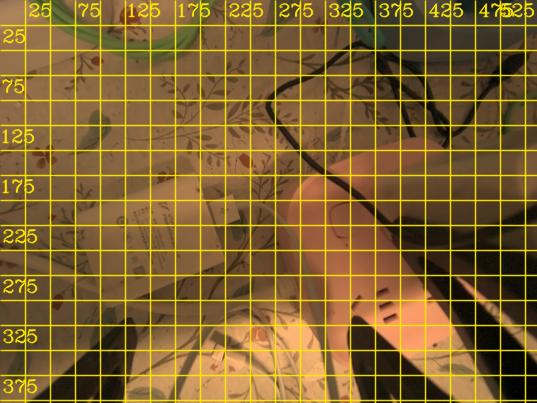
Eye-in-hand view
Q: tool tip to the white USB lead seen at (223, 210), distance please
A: 53 mm, roughly.
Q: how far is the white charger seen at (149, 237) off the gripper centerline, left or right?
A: Just about 42 mm to the left.
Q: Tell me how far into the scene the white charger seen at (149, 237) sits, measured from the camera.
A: I'd estimate 106 mm.
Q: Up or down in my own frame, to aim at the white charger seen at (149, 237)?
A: It has to go up to point at the white charger seen at (149, 237).
